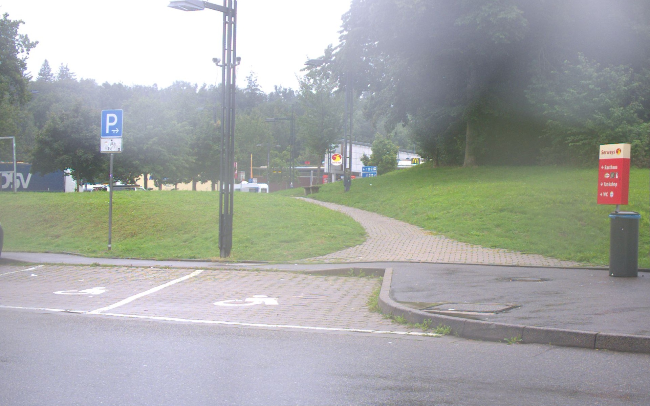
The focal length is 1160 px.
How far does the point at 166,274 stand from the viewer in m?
20.5

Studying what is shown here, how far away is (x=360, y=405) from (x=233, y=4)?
16043 mm

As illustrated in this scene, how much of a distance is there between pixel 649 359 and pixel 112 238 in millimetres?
19464

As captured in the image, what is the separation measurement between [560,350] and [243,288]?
758 centimetres

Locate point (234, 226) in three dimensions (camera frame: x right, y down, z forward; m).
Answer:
(-1.77, 0.55, 23.20)

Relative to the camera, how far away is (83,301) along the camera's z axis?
16152mm

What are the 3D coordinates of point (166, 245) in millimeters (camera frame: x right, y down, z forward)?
(-3487, 1026, 25795)

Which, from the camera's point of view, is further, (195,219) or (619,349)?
(195,219)

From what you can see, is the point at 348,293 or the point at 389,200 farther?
the point at 389,200

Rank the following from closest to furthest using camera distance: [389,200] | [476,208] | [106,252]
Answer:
1. [106,252]
2. [476,208]
3. [389,200]

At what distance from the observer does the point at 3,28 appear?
2229 inches

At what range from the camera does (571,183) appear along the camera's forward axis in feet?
115

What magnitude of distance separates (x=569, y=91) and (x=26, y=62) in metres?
25.6

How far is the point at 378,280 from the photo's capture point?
1861 centimetres

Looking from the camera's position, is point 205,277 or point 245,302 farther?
point 205,277

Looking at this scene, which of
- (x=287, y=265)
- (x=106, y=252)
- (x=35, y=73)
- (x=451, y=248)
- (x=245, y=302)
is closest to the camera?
(x=245, y=302)

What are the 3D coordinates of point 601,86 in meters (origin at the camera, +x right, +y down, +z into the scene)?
(9.59, -3.84, 39.90)

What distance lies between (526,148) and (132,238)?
25945 millimetres

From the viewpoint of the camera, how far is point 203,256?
23.4 m

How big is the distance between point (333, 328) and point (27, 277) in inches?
358

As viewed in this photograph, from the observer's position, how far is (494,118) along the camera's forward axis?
46.1 metres

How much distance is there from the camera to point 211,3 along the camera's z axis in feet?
72.0

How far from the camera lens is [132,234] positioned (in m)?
27.9
